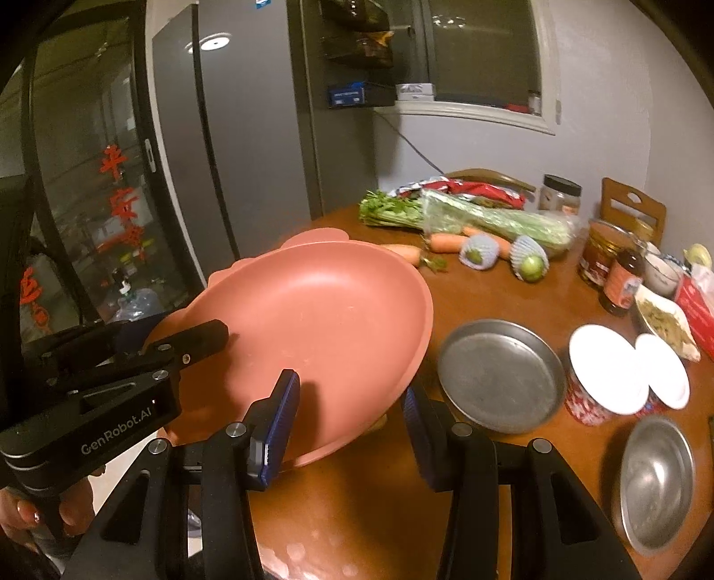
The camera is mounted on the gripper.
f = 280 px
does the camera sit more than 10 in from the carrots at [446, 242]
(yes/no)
yes
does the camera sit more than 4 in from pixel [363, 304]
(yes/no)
yes
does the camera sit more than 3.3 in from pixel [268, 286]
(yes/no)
yes
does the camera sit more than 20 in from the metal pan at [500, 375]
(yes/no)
no
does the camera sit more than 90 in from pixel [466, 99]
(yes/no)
no
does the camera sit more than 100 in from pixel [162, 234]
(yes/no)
no
